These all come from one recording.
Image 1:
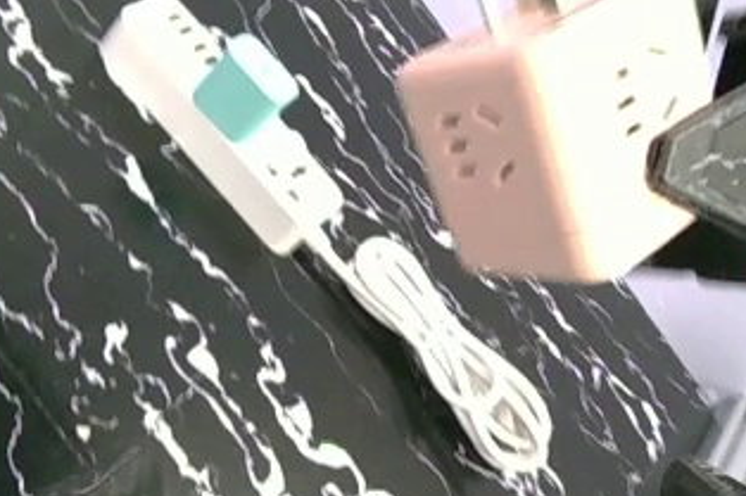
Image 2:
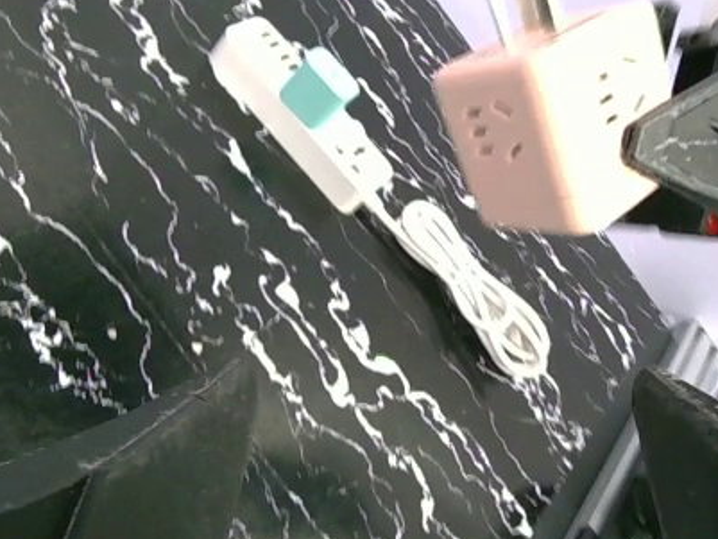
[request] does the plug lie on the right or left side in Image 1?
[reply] right
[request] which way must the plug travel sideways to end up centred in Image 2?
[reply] left
